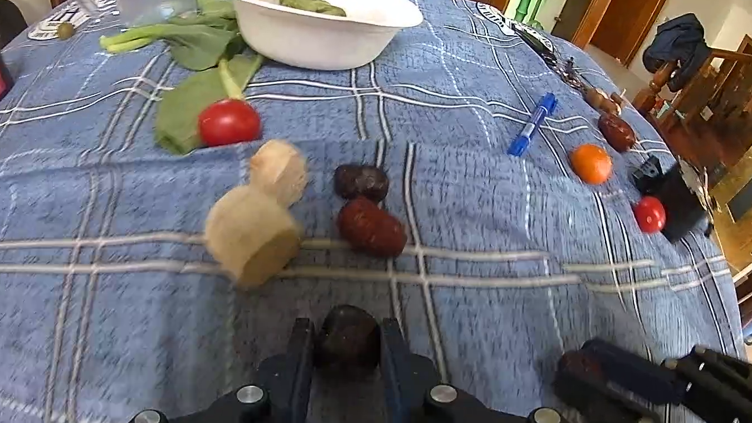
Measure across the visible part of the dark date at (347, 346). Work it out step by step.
Actual size: about 2.6 cm
Edges: (347, 304), (347, 376)
Size in pixels = 376 - 304 = 72 px
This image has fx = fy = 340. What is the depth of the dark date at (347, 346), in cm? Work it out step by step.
Distance from the camera = focal length * actual size / size in pixels = 340 * 2.6 / 72 = 12.3 cm
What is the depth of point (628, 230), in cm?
19.1
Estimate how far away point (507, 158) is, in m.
0.176
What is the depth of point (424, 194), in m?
0.176
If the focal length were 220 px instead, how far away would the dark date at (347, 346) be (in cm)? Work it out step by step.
Distance from the camera = focal length * actual size / size in pixels = 220 * 2.6 / 72 = 7.9 cm
